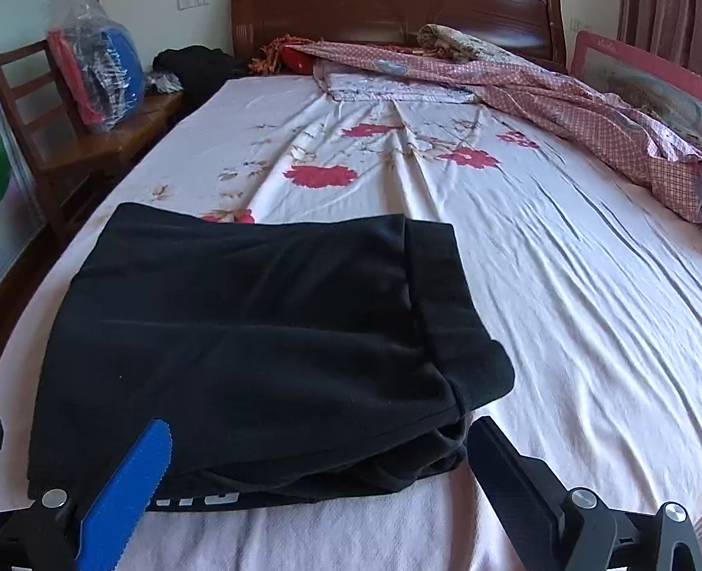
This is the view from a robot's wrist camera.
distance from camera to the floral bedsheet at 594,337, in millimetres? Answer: It's 309 mm away.
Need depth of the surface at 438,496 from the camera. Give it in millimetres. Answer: 205 mm.
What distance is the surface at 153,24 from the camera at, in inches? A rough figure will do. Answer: Depth: 56 in.
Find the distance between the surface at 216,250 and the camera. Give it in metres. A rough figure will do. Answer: About 0.27 m.
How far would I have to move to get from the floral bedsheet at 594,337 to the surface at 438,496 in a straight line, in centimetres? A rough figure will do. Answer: Close to 23 cm.
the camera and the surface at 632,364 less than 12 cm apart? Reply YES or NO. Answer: NO
